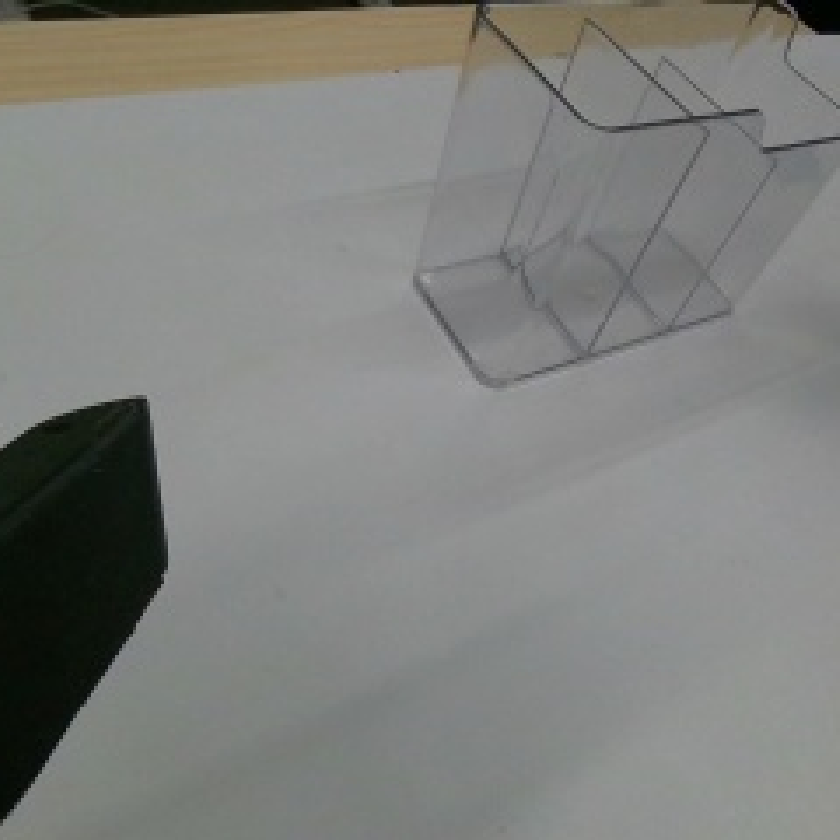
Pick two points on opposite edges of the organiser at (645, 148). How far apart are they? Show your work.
True span ≈ 13.2 cm
Opposite edges: (434, 195), (815, 189)
Apparent span = √((815 - 434)² + (195 - 189)²) = 381 px
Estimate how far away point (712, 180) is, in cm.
22.3
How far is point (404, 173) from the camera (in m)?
0.32
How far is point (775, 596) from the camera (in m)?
0.24
